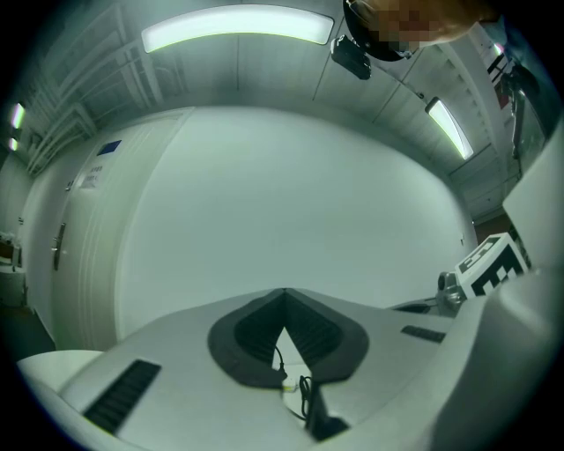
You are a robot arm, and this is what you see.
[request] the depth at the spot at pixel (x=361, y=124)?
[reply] 993 millimeters
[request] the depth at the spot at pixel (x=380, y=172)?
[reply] 748 millimeters
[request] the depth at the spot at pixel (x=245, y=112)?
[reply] 676 millimeters
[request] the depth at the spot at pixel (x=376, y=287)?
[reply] 466 millimeters
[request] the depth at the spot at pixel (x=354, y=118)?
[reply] 1011 millimeters
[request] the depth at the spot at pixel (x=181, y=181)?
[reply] 441 millimeters
